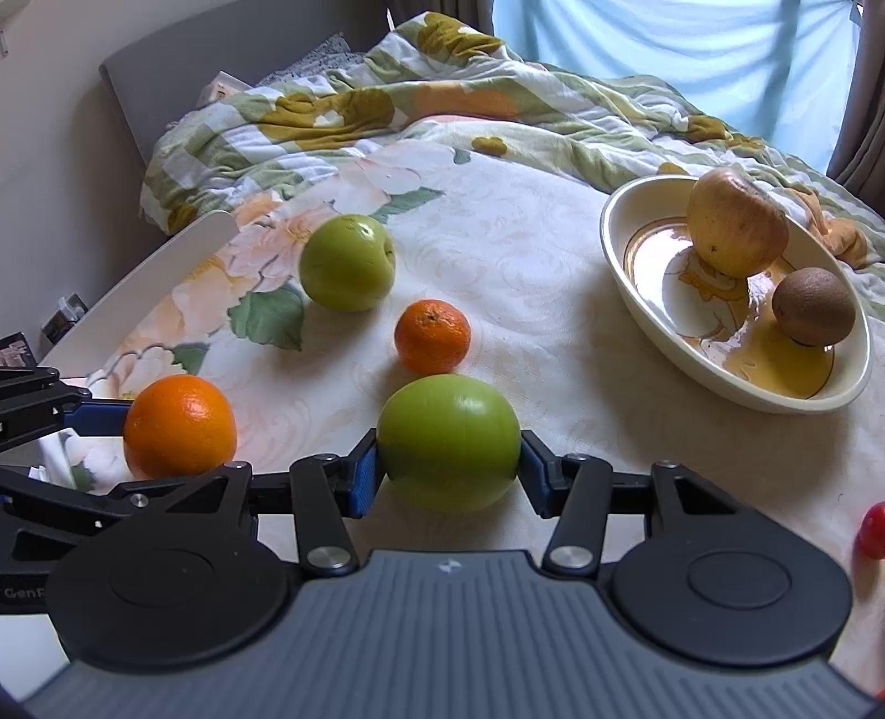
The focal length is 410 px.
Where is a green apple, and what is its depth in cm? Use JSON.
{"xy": [449, 440], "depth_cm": 11.1}
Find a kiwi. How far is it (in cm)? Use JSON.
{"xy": [800, 300], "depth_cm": 16.4}
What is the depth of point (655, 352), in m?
0.195
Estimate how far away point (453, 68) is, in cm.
84.6
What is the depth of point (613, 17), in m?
0.990
